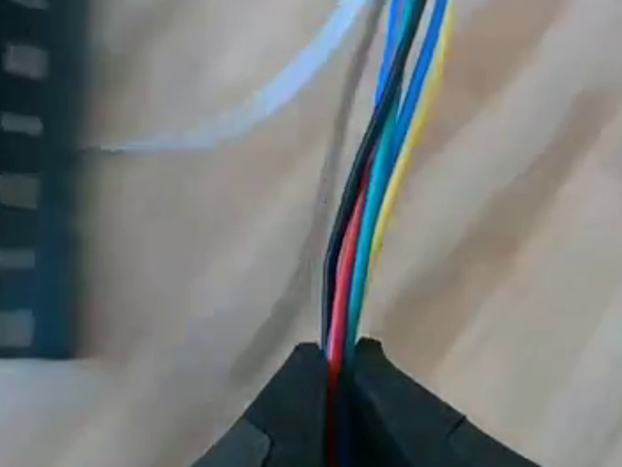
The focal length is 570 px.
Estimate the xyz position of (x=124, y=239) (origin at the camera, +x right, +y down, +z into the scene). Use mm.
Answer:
(-66, 2, 200)

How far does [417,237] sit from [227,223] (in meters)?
0.07

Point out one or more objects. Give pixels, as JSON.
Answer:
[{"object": "cables", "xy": [386, 144]}]

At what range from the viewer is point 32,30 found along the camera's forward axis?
0.677 feet

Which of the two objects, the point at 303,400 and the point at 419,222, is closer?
the point at 303,400

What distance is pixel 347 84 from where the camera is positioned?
0.23 metres

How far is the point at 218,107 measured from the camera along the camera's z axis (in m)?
0.22

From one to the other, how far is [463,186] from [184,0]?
129mm

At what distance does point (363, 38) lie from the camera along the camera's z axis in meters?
0.23

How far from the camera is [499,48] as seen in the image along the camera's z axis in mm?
244

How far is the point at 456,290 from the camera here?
22.2 centimetres

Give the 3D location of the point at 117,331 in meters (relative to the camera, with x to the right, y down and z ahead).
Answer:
(-0.067, 0.034, 0.194)

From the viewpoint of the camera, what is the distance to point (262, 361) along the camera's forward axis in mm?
202

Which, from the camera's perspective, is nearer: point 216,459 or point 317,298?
point 216,459

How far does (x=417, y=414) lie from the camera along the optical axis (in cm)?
7.4

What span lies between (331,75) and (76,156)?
101mm

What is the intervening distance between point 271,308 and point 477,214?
0.294ft

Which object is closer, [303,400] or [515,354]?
[303,400]
